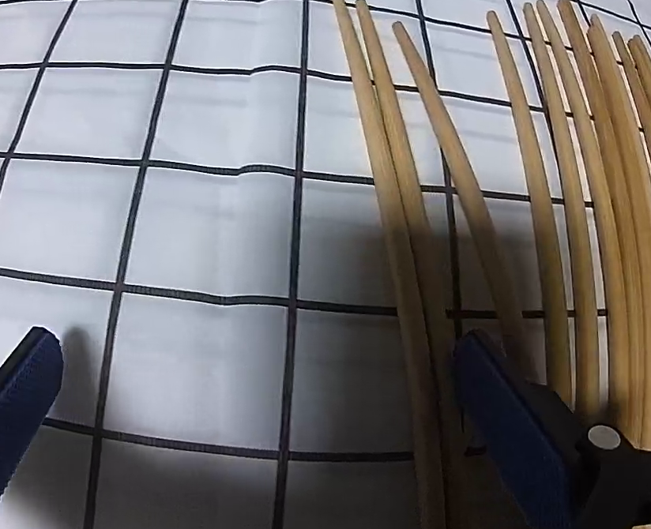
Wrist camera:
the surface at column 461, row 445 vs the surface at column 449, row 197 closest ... The surface at column 461, row 445.
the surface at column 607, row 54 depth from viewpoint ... 183 mm.
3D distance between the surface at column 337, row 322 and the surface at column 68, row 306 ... 73 mm.
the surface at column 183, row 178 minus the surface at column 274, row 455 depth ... 22 mm.
